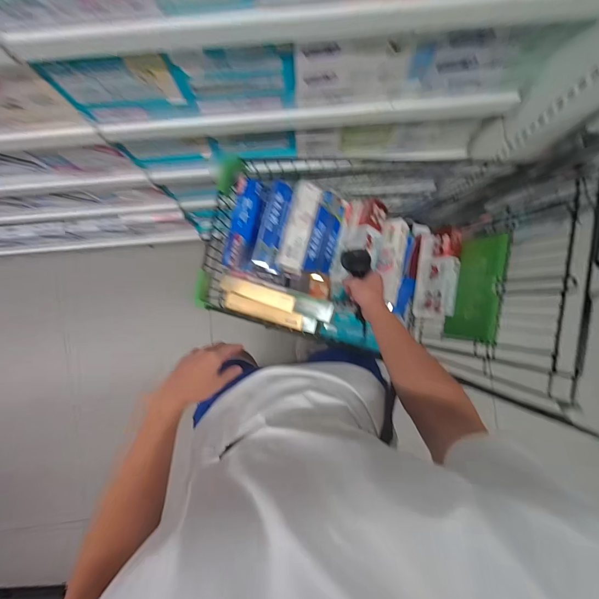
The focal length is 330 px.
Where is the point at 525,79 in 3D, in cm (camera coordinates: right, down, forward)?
(45.1, -43.8, 65.2)

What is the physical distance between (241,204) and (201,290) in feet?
0.759

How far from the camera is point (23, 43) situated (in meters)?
0.488

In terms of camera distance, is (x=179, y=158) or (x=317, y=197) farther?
(x=179, y=158)

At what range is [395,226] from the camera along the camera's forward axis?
2.825 ft

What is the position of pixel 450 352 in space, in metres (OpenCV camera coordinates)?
(0.381, 0.135, 0.824)

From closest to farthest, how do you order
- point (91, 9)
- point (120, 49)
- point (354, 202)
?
point (91, 9), point (120, 49), point (354, 202)

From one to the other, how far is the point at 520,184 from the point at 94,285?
1676mm

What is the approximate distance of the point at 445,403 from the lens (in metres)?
0.449

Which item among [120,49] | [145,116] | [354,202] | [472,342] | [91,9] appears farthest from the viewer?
[354,202]

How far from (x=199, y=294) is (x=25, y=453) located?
1615 mm

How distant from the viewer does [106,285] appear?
1548 millimetres

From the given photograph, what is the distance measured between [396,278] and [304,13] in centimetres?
57.8

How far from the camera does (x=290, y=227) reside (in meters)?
0.783

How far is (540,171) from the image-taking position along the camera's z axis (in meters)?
0.758

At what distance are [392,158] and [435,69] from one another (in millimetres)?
284

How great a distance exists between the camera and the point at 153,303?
1677 millimetres

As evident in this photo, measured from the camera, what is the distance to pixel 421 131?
80.5cm

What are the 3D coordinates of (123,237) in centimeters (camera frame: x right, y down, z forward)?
(-69.8, -24.7, 129.5)

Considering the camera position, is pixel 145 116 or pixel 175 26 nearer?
pixel 175 26

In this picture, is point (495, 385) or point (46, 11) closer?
point (46, 11)

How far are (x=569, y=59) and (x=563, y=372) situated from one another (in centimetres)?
53.7

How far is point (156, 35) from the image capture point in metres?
0.497
